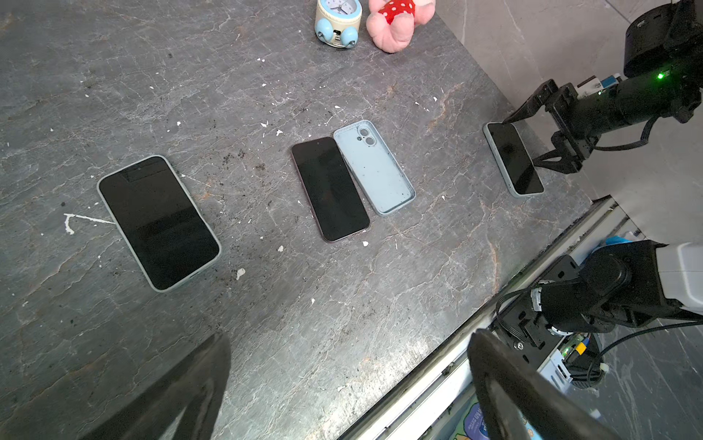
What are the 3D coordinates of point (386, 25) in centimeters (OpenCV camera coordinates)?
(6.5, -32.0, 46.0)

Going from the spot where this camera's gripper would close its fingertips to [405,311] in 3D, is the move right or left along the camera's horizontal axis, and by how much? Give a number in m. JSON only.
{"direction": "right", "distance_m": 0.071}

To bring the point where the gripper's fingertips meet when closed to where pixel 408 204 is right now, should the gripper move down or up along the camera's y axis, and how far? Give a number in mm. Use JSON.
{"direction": "up", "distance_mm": 58}

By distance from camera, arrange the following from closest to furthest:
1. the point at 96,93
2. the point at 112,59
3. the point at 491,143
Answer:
the point at 96,93 → the point at 112,59 → the point at 491,143

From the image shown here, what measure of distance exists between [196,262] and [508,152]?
53.1 cm

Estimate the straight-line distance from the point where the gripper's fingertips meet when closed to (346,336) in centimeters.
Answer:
21.6

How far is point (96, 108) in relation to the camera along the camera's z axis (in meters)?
0.321

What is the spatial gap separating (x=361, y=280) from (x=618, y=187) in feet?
1.846

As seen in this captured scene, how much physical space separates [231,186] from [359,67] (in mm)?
319

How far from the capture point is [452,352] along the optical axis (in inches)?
12.35

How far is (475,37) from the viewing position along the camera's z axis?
0.612m

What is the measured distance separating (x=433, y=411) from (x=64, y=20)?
0.704 metres

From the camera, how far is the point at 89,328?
0.239m

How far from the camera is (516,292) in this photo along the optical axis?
35.8 cm

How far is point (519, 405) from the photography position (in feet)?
0.228

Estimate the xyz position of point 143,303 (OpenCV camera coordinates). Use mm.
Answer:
(-216, 92, 256)

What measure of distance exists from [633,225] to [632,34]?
35.1 cm

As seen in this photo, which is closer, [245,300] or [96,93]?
[245,300]

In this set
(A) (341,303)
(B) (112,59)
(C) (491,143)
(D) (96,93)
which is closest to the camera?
(A) (341,303)

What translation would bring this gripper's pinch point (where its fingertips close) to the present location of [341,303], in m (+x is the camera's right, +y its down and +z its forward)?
(-0.011, 0.058, 0.209)

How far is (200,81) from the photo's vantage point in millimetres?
374

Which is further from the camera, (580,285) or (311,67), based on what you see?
(311,67)

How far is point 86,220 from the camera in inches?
10.67

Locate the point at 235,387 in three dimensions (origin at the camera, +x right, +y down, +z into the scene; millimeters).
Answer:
(-117, 168, 248)

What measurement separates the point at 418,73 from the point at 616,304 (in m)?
0.454

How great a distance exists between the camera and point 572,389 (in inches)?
13.04

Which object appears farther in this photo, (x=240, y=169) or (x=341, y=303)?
(x=240, y=169)
